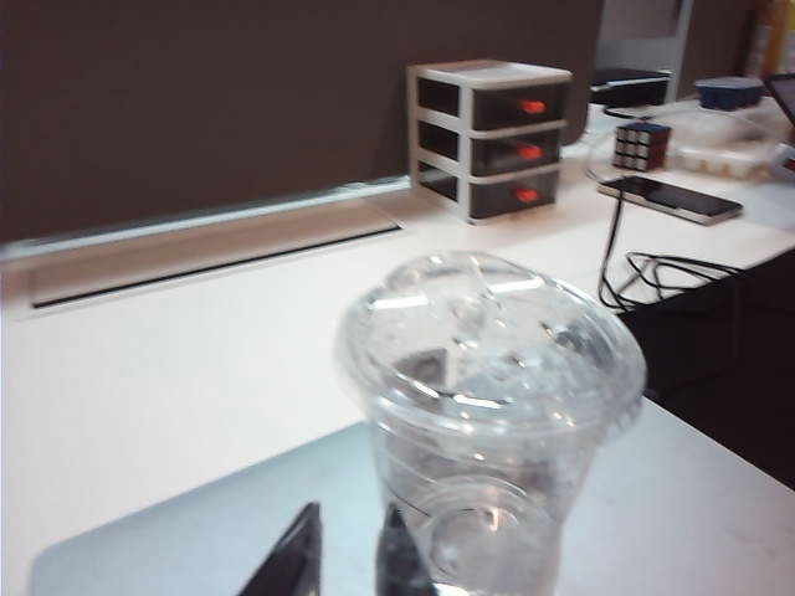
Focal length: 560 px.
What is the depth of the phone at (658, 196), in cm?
69.9
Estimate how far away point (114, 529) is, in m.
0.259
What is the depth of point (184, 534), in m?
0.256
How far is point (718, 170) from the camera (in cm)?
80.4
